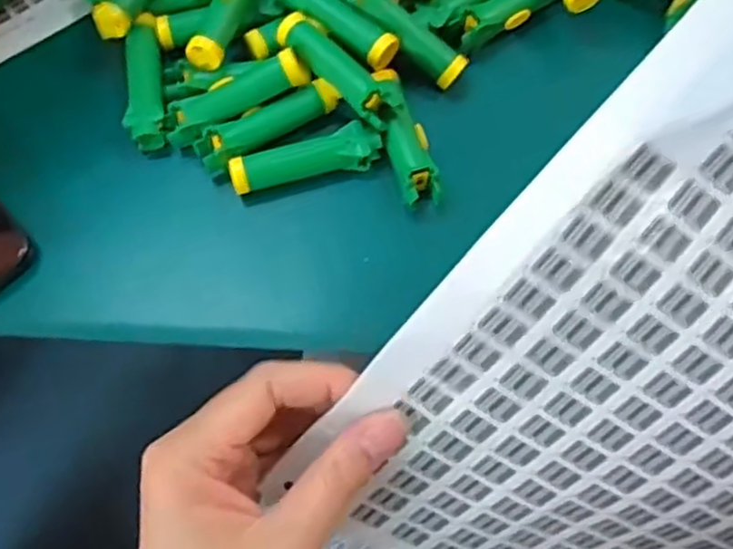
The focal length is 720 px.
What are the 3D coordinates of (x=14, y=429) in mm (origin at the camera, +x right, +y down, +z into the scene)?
(-468, 207, 938)

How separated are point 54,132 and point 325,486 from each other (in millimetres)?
285

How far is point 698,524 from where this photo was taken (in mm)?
286

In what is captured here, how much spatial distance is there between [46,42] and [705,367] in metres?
0.40

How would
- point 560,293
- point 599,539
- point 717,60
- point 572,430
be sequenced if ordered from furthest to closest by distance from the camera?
point 599,539
point 572,430
point 560,293
point 717,60

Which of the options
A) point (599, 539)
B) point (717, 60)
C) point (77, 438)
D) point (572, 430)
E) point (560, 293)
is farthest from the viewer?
point (77, 438)

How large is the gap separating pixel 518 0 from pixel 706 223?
23.4 centimetres

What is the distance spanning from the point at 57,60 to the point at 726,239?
382 millimetres

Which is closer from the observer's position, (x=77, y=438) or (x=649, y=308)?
(x=649, y=308)

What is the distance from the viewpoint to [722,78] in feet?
0.66

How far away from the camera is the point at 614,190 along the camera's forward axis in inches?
8.52

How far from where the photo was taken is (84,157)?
409mm

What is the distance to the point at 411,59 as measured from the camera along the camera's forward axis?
404mm

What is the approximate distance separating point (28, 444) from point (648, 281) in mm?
907

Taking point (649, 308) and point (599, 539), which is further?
point (599, 539)

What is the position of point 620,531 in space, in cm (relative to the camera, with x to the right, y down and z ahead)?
(10.1, 10.3, 29.2)

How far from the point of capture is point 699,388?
0.809 feet

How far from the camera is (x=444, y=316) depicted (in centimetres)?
24.0

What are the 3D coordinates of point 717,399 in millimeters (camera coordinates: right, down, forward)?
(118, 42, 248)

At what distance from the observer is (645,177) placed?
0.21m

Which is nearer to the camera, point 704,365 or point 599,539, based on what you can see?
point 704,365

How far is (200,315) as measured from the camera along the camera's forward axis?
1.298 feet

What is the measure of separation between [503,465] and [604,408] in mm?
44
